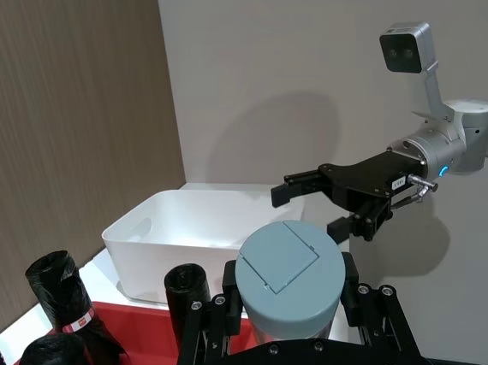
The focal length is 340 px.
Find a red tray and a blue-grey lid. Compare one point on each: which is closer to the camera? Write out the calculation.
Red tray: at (143, 331), depth ≈ 40.8 cm
Blue-grey lid: at (289, 264), depth ≈ 15.7 cm
Compare the depths: 15.7 < 40.8
Closer to the camera: blue-grey lid
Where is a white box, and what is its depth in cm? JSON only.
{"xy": [180, 227], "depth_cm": 67.6}
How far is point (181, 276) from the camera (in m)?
0.32
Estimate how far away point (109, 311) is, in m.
0.41
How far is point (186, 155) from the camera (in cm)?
101.0
